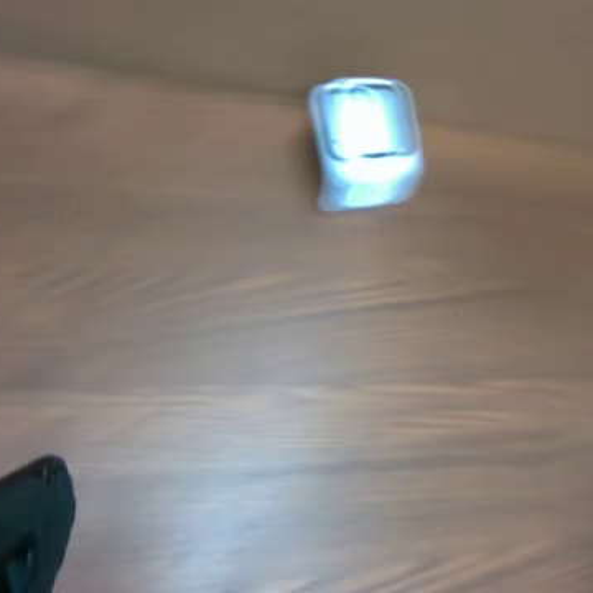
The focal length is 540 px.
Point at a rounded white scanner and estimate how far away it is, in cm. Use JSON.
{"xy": [364, 114], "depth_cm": 59.1}
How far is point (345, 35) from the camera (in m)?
0.609
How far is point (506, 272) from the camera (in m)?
0.662
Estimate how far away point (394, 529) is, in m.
0.482
